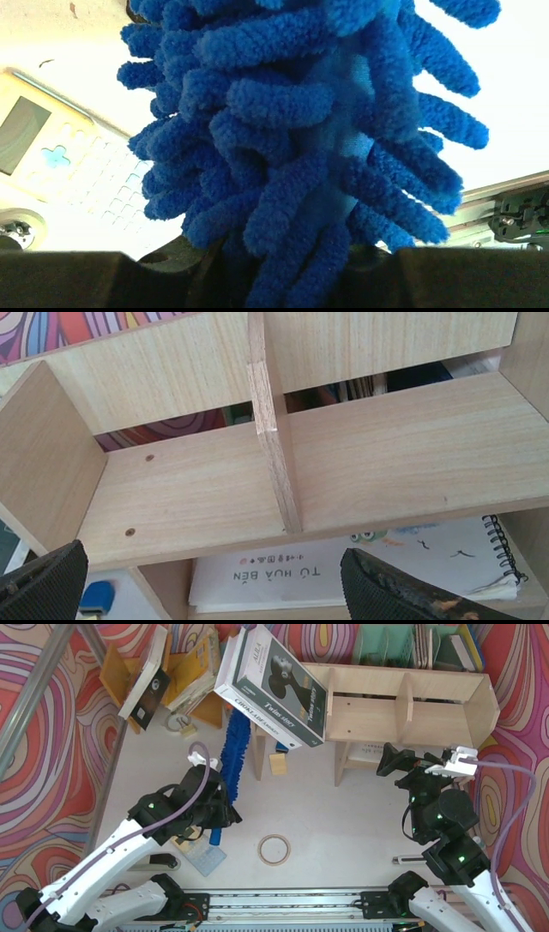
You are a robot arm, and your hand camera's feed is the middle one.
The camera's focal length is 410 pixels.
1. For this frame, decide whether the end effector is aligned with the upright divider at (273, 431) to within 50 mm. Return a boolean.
True
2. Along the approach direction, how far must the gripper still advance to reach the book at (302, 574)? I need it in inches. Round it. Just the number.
5
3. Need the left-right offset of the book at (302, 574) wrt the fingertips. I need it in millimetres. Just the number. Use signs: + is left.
-81
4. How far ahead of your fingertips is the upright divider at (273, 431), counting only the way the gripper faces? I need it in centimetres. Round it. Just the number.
9
